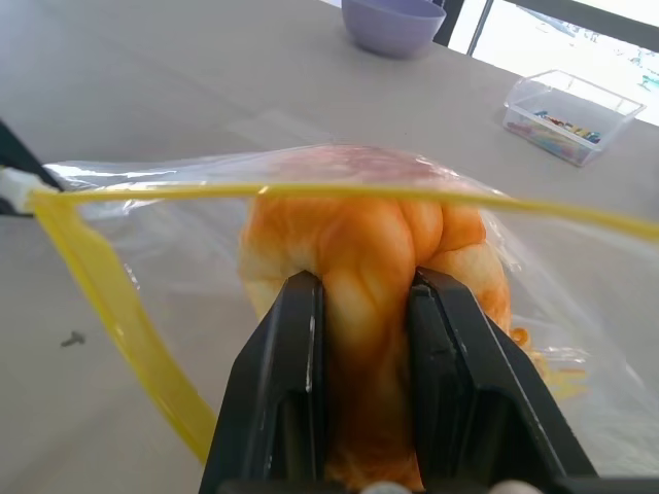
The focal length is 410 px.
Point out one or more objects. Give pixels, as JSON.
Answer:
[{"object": "yellow strip", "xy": [308, 191]}]

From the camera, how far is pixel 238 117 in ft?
1.048

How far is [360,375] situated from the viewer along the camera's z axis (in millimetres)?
74

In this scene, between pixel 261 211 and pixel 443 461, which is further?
pixel 261 211

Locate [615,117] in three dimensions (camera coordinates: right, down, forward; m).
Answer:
(0.294, -0.134, 0.405)

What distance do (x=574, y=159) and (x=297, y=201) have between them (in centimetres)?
37.7

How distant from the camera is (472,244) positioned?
9.7 centimetres

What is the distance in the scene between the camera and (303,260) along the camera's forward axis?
0.089 metres

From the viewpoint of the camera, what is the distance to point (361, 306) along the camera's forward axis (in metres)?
0.075

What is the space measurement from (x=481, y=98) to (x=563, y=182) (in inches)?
6.32

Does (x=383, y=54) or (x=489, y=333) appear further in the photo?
(x=383, y=54)

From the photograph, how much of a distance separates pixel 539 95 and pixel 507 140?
0.284 feet

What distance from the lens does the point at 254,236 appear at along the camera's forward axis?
0.105 meters

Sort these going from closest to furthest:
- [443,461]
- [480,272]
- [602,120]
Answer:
[443,461], [480,272], [602,120]

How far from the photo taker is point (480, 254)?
9.6cm

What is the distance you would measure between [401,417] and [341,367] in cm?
1.4

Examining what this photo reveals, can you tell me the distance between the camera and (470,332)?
0.212 ft

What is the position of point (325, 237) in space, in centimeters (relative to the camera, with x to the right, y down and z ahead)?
(0.0, -0.2, 8.3)
